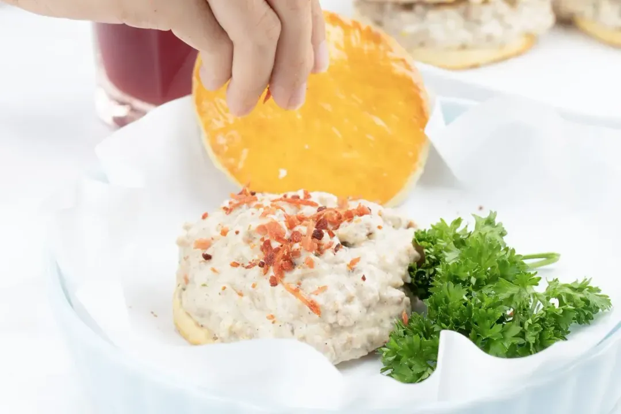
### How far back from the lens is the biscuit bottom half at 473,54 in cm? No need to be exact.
Its depth is about 67 cm.

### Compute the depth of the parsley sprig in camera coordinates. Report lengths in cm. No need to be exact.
The depth is 38 cm.

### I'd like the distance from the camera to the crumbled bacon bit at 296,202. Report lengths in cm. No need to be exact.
About 42 cm.

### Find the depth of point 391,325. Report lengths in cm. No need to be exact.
About 39 cm from the camera.

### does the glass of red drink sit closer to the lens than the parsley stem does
no

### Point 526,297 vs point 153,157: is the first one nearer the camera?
yes

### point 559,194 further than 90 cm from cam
no

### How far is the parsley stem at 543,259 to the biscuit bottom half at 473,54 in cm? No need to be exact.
roughly 26 cm

